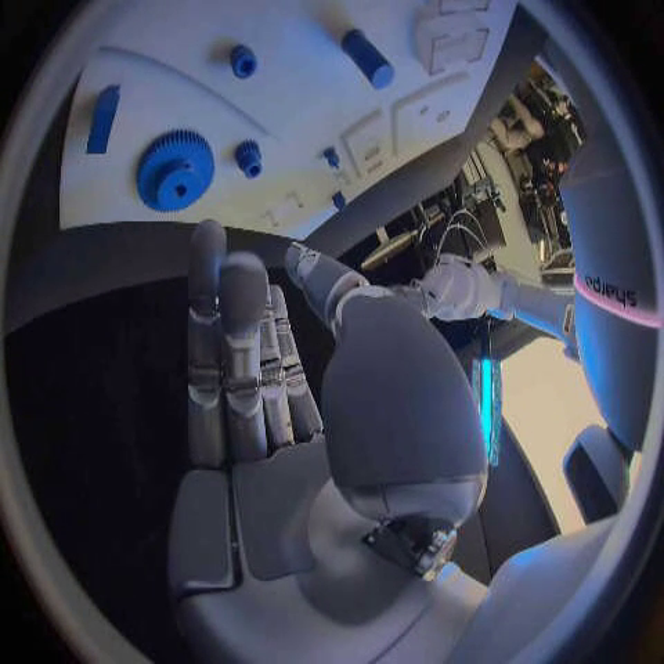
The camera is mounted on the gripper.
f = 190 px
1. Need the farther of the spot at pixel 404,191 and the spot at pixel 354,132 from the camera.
the spot at pixel 404,191
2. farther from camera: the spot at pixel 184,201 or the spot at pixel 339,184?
the spot at pixel 339,184
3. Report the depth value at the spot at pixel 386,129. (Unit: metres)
approximately 0.172 metres
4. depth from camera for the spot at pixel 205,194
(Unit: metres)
approximately 0.138 metres
